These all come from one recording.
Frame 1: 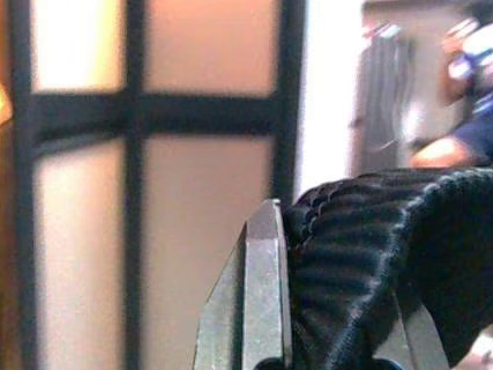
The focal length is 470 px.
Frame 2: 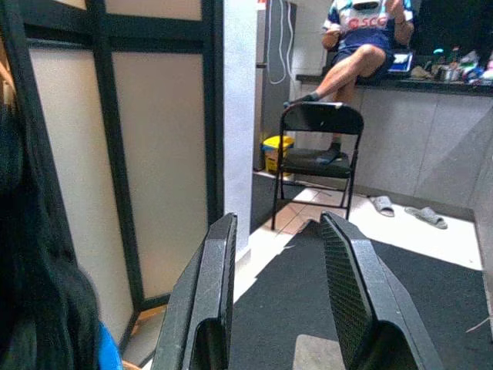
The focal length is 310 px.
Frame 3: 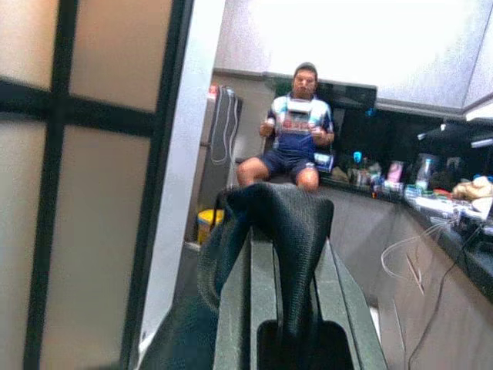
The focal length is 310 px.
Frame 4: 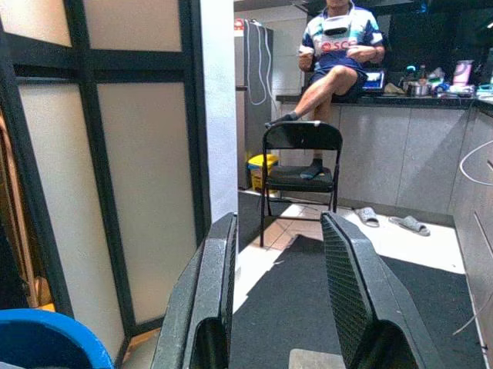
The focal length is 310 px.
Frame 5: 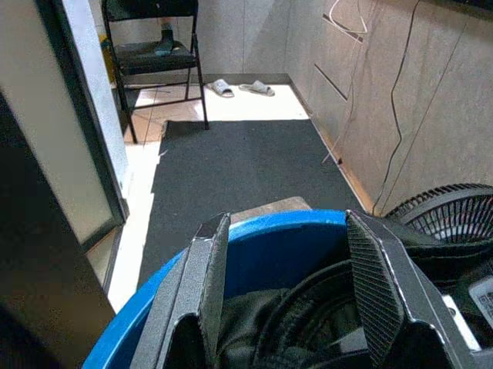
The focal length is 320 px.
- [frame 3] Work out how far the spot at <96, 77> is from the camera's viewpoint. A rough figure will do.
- The z-distance from the camera to the spot at <96, 77> is 889 millimetres.
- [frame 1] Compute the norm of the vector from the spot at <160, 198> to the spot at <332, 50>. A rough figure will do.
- Going straight from the spot at <160, 198> to the spot at <332, 50> covers 487 millimetres.
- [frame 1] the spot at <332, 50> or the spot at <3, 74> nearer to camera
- Of the spot at <332, 50> and the spot at <3, 74>, the shallower in depth is the spot at <3, 74>.
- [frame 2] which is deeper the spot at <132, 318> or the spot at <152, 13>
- Between the spot at <132, 318> and the spot at <152, 13>, the object deeper in the scene is the spot at <132, 318>.
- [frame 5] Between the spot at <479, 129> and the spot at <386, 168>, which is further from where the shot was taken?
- For the spot at <386, 168> versus the spot at <479, 129>, the deeper object is the spot at <386, 168>.
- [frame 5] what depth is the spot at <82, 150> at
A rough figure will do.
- The camera is separated from the spot at <82, 150> by 895 millimetres.
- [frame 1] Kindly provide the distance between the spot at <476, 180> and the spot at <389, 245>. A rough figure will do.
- Between the spot at <476, 180> and the spot at <389, 245>, the distance is 25 millimetres.
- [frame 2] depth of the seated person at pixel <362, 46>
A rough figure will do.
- The z-distance from the camera to the seated person at pixel <362, 46> is 1519 millimetres.
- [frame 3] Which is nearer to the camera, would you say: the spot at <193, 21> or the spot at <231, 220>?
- Between the spot at <231, 220> and the spot at <193, 21>, the nearer to the camera turns out to be the spot at <231, 220>.
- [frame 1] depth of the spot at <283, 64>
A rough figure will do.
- Seen from the camera, the spot at <283, 64> lies at a depth of 921 millimetres.
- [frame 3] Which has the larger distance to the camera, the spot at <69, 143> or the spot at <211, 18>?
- Of the spot at <69, 143> and the spot at <211, 18>, the one sitting further away is the spot at <211, 18>.
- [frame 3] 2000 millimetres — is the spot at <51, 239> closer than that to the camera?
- Yes.
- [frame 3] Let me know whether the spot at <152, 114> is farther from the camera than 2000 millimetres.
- No.
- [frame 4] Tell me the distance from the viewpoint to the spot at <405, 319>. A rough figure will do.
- The camera is separated from the spot at <405, 319> by 67 millimetres.
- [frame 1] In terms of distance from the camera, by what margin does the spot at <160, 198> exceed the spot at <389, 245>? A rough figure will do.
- How much farther the spot at <160, 198> is than the spot at <389, 245> from the camera: 820 millimetres.
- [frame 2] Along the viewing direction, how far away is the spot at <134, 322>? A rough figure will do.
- The estimated depth of the spot at <134, 322> from the camera is 1063 millimetres.
